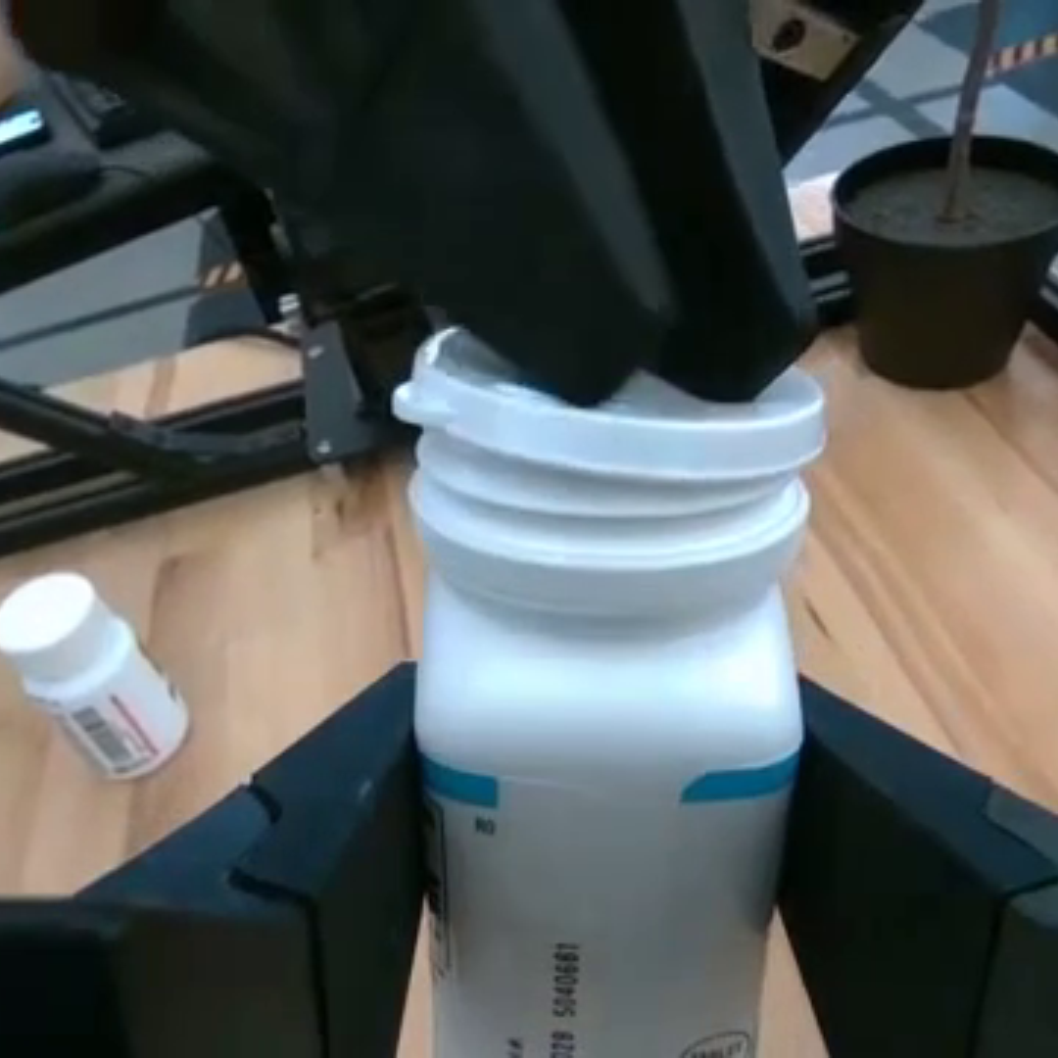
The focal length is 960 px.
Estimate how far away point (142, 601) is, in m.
0.527
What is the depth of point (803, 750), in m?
0.088
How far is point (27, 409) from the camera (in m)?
0.514
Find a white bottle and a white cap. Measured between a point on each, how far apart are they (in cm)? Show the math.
White bottle: at (612, 515), depth ≈ 7.6 cm
White cap: at (51, 627), depth ≈ 38.5 cm
Difference across the image ≈ 19.6 cm
Depth difference = 38.5 − 7.6 = 30.9 cm
Straight-line distance = √(difference across the image² + depth difference²) = √(19.6² + 30.9²) = 36.6 cm
